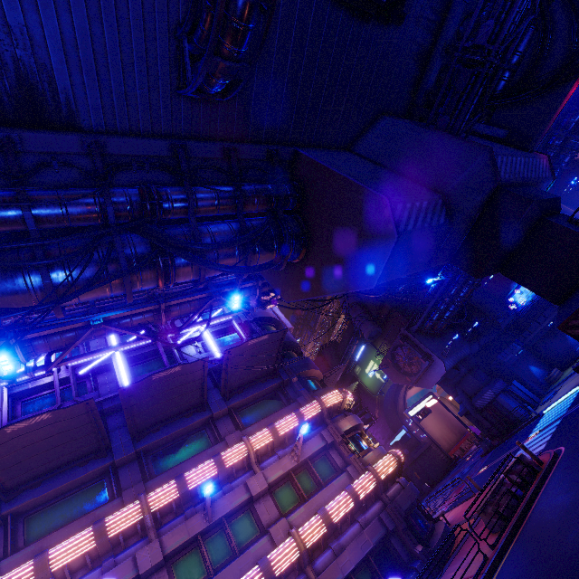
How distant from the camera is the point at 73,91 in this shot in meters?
6.38

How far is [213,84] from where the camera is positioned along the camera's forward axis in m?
6.72

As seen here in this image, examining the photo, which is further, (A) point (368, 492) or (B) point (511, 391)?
(B) point (511, 391)

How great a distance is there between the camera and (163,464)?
15.0m

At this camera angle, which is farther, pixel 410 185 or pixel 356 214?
pixel 410 185

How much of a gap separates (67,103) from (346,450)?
18.7 meters

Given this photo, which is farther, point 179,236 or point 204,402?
point 204,402

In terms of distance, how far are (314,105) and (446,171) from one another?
4914mm

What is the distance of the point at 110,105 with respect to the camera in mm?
6871

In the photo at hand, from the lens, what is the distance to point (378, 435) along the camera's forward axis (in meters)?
47.6

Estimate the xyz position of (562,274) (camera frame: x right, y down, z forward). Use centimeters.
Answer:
(835, -46, 886)

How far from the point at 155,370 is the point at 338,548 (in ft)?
46.3

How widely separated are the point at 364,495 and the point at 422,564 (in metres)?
3.44

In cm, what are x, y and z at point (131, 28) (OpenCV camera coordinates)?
(-344, -568, 630)

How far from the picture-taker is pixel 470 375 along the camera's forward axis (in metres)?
31.0

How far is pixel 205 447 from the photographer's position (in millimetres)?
16016

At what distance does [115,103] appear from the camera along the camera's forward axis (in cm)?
689

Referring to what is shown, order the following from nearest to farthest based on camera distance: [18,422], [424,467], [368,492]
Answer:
[18,422] < [368,492] < [424,467]

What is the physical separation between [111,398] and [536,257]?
66.7 feet

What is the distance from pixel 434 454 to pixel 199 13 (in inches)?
2093

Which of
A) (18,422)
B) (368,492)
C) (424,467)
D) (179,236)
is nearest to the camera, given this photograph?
(179,236)

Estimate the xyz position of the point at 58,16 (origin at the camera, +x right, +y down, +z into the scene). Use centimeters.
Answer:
(-451, -532, 564)

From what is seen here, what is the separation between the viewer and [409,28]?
10.1 meters
